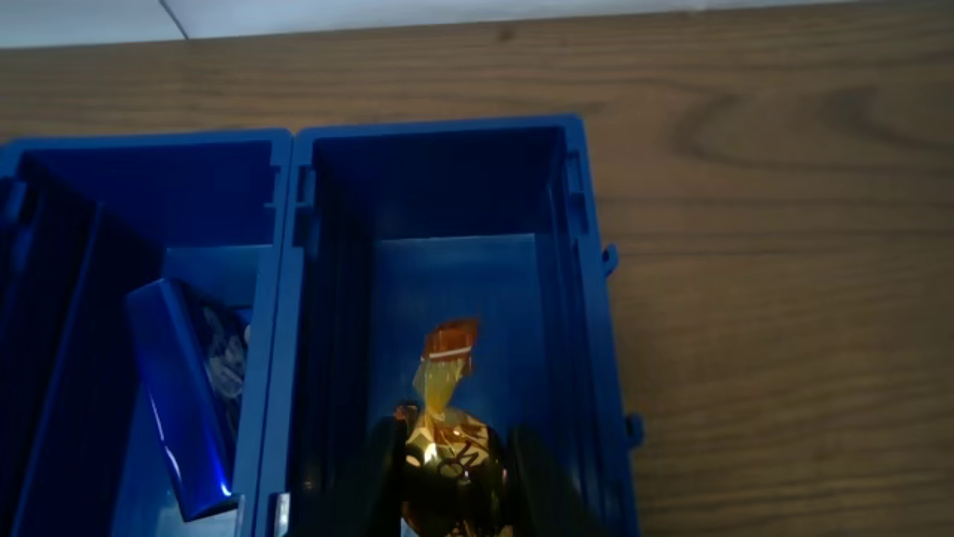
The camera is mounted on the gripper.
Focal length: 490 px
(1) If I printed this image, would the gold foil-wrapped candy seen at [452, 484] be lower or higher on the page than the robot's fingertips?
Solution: In the image, the gold foil-wrapped candy seen at [452, 484] appears lower than the robot's fingertips.
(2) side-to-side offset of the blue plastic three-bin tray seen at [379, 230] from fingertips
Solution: My estimate is 4.7 cm left.
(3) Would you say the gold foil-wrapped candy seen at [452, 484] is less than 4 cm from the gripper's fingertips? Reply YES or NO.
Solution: YES
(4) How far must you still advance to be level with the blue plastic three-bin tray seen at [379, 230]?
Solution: Estimated 13.5 cm.
